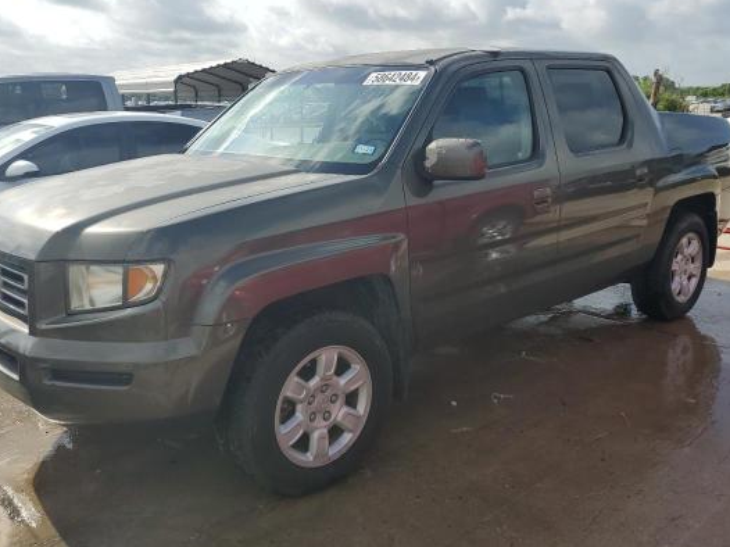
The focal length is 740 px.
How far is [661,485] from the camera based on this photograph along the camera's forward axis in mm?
3220

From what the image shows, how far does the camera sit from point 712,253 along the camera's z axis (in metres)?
5.62

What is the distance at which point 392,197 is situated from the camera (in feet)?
10.5

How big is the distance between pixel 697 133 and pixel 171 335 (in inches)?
164

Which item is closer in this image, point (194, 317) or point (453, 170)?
point (194, 317)

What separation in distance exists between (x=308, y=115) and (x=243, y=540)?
2.10 metres

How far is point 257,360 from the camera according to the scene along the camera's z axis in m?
2.83

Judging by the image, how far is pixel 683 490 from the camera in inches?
125

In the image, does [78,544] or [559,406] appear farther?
[559,406]

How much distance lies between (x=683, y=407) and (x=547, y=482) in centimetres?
124

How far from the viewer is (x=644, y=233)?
4.85 m

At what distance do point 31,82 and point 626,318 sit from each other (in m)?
6.87

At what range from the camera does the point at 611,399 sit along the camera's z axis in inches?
163

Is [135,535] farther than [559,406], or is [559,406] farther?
[559,406]

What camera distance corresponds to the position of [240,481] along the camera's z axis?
3.23m

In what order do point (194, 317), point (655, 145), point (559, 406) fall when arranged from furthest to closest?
point (655, 145), point (559, 406), point (194, 317)

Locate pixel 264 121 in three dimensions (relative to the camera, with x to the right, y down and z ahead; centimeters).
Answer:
(-56, -84, 405)

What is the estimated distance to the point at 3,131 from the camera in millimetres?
6435

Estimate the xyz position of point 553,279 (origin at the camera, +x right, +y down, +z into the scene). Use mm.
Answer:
(1058, 35, 4182)

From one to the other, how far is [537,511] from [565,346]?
2.18 m

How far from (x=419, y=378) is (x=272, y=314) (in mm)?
1751

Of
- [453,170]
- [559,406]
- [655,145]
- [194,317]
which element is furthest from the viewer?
[655,145]

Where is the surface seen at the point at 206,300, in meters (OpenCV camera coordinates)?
(-0.57, 0.10, 2.65)
